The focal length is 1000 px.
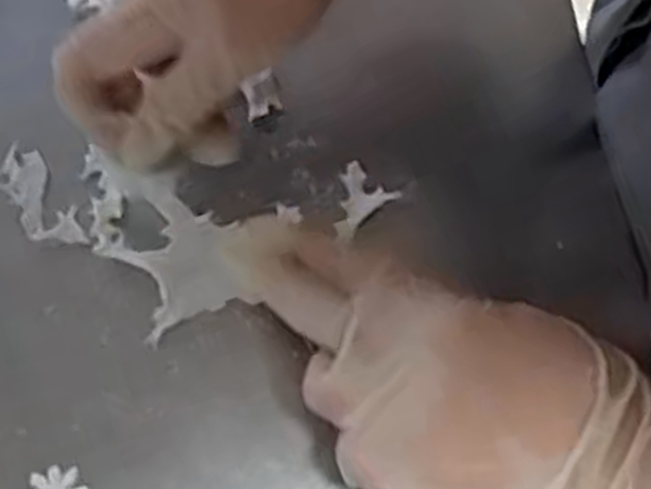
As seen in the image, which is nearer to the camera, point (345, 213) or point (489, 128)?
point (345, 213)

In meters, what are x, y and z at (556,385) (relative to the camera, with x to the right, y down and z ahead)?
(0.069, 0.042, 0.315)

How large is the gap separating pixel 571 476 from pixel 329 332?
86mm

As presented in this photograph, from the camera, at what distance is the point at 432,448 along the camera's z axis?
0.32 m

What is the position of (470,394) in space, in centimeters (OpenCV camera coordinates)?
(4.4, 4.6, 31.6)

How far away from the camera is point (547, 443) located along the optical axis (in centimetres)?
31.3

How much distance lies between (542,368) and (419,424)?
0.136 ft

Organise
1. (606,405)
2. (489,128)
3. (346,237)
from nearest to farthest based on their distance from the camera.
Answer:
(606,405) < (346,237) < (489,128)

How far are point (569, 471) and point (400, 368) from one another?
57 millimetres

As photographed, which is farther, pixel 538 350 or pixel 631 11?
pixel 631 11

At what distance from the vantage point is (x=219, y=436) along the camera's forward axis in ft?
1.19

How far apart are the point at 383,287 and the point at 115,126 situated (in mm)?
110

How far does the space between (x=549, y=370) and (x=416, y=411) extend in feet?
0.14

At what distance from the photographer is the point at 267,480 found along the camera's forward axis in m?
0.36

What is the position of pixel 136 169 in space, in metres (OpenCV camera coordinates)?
(-0.067, -0.027, 0.351)

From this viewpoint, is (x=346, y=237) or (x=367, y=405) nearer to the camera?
(x=367, y=405)

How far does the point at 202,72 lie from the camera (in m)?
0.33

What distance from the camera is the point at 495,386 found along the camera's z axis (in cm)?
31.5

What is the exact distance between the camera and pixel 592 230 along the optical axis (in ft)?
1.40

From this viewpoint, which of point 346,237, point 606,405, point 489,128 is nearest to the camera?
point 606,405

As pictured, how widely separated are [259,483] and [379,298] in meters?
0.08

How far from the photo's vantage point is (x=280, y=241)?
1.269 ft

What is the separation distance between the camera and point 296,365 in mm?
375
